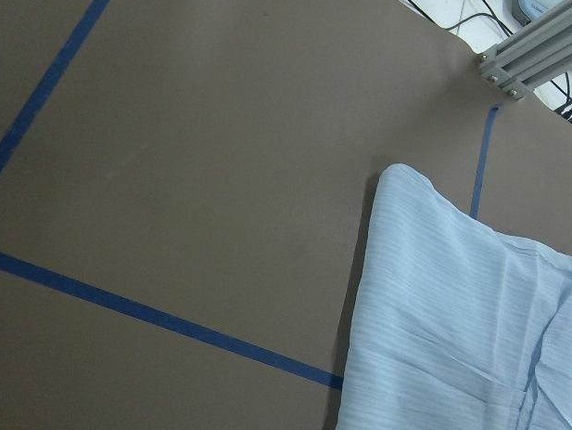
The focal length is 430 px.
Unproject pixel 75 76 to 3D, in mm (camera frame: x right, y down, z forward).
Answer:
(-155, -102, 320)

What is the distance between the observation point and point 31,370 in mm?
268

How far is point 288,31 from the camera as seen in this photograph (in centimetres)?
40.8

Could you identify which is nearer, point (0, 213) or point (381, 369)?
point (0, 213)

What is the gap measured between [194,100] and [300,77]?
107mm

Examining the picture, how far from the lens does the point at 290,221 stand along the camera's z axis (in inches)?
14.31

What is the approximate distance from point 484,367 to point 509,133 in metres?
0.269

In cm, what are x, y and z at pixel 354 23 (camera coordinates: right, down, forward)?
(7.1, -19.7, 44.4)

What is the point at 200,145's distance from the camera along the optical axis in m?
0.347

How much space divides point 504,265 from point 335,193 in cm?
20.3

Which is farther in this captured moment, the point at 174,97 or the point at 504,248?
the point at 504,248

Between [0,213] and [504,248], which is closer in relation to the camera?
[0,213]

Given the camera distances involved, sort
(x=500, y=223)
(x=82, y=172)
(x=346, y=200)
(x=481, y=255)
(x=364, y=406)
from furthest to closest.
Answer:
1. (x=500, y=223)
2. (x=481, y=255)
3. (x=346, y=200)
4. (x=364, y=406)
5. (x=82, y=172)

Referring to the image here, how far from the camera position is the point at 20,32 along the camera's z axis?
31.1cm

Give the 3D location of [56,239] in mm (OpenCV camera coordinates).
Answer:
(-154, 16, 290)

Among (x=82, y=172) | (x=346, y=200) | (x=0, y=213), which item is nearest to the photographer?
(x=0, y=213)

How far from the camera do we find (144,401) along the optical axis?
28.9 centimetres

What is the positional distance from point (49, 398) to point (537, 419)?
0.431m

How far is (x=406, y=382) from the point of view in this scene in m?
0.366

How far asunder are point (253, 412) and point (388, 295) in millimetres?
150

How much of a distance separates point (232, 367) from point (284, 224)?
0.390 ft

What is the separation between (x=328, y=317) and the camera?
14.11 inches

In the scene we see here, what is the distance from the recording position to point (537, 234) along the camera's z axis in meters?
0.485
